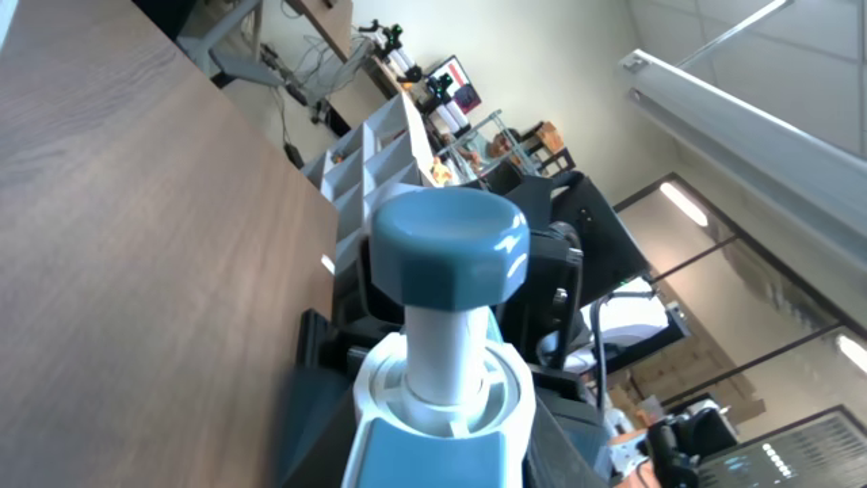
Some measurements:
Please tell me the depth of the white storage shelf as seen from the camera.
1875 mm
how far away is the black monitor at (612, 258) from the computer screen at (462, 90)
3684 mm
